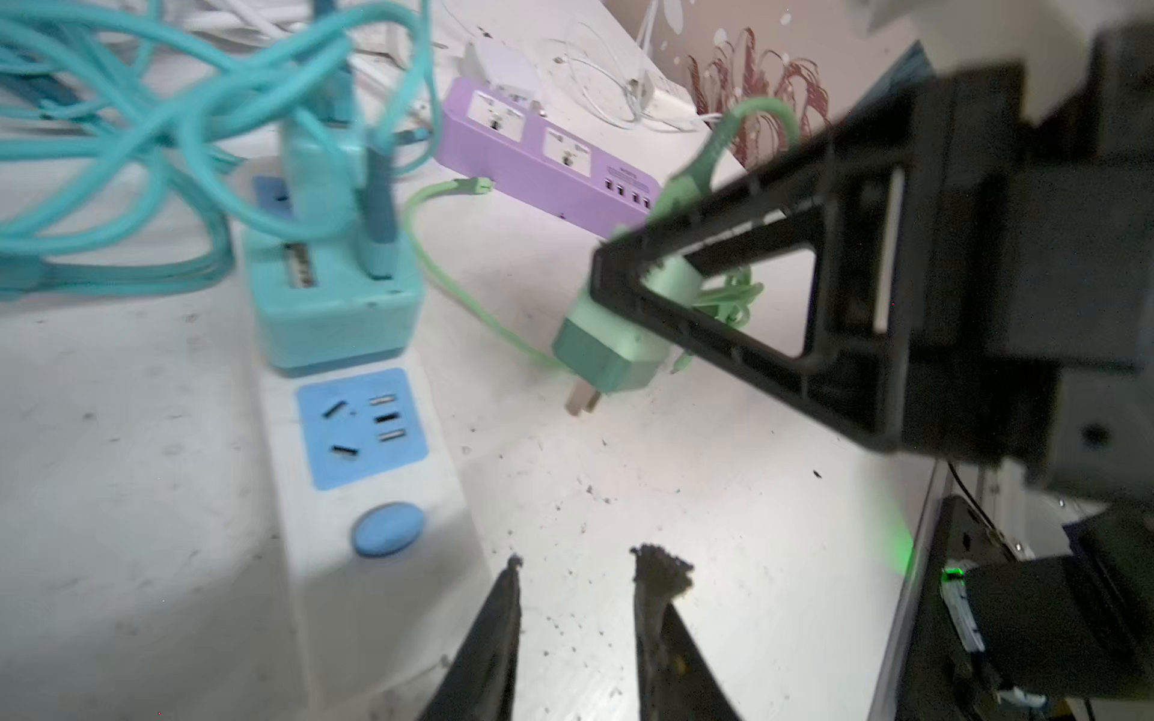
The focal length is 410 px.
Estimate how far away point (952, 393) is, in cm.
7.9
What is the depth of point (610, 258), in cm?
11.6
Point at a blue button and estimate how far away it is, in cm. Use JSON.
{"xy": [386, 529], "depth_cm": 12.1}
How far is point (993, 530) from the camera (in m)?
0.312
